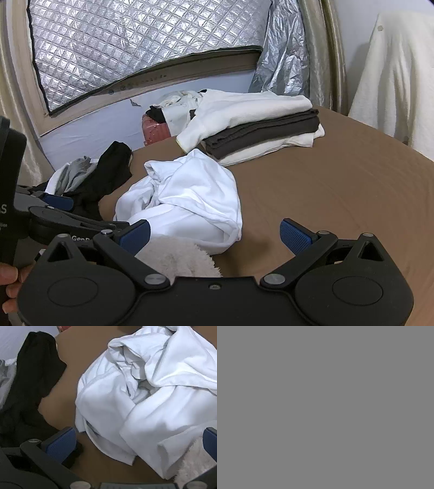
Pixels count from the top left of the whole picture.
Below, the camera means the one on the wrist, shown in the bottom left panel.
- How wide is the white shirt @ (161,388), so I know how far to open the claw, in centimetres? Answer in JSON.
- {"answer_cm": 25.6}
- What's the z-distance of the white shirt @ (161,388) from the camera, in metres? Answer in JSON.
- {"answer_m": 0.284}
